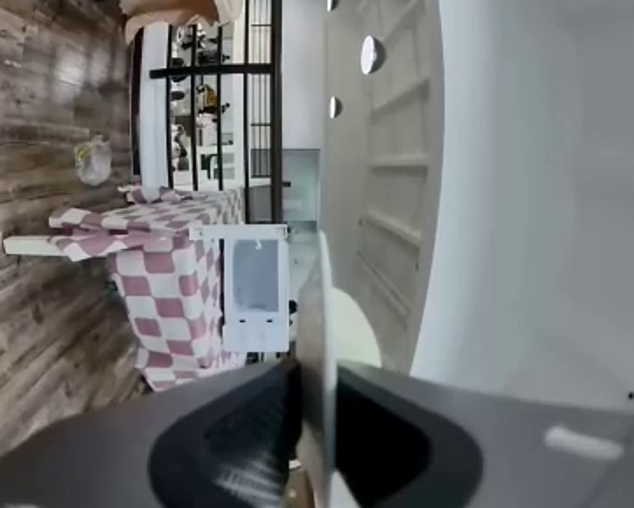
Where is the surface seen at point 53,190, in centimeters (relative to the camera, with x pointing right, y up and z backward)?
(-118.1, 26.2, -84.2)

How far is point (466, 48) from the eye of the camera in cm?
161.8

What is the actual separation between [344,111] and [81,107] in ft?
19.277

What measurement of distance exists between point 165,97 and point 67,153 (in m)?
0.916

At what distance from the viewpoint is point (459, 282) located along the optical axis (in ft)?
7.521

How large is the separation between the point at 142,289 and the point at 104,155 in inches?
42.99

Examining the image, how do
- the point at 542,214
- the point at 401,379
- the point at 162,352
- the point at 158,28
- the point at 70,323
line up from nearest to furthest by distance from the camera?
the point at 401,379, the point at 162,352, the point at 70,323, the point at 158,28, the point at 542,214

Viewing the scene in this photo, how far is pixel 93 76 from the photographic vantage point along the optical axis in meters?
0.962

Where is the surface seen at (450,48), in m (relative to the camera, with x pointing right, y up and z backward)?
(1.085, 1.579, -1.607)

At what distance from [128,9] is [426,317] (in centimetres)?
332.0

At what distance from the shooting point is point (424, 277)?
2302 mm

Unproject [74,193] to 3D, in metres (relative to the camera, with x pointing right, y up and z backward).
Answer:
(-1.197, 0.276, -0.985)

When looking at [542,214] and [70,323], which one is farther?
[542,214]

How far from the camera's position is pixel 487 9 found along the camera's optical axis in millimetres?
1513

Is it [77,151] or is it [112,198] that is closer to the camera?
[77,151]

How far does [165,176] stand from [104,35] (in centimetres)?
102.9

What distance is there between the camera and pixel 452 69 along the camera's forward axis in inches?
65.53

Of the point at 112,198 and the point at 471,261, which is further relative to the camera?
the point at 471,261

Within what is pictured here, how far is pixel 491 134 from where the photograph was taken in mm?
1877

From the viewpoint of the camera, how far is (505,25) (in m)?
1.567

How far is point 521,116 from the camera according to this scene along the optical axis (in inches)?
72.98

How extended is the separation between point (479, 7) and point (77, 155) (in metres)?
3.097

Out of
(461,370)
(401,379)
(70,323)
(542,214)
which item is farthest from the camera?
(461,370)
